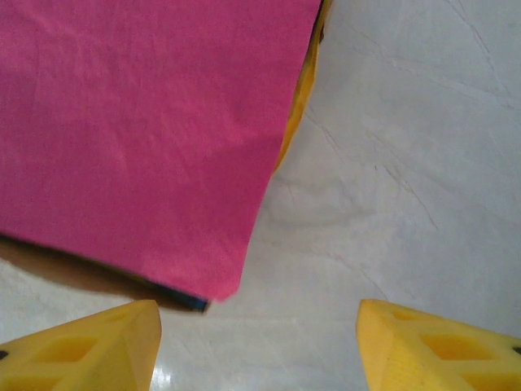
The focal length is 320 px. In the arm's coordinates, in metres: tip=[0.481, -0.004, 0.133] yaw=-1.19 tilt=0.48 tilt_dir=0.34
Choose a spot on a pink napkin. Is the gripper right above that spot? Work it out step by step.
Pink napkin: pixel (138, 130)
Going straight down, the gripper lands at: (253, 257)
Error right in the image: about -0.055 m
Error up in the image: about 0.069 m
Image right, in the arm's axes = (cos(yaw), sin(yaw)) = (cos(-1.19), sin(-1.19)) = (0.372, -0.928)
Image up, in the arm's axes = (-sin(yaw), cos(yaw)) = (0.928, 0.372)
Move = error right * image right + error up * image up = -0.055 * (0.372, -0.928) + 0.069 * (0.928, 0.372) = (0.044, 0.077) m
Goal = tip + move = (0.481, -0.004) + (0.044, 0.077) = (0.525, 0.073) m
Length of the move = sqrt(0.044^2 + 0.077^2) = 0.089 m
Lined up (within 0.02 m)? 0.089 >= 0.02, so no
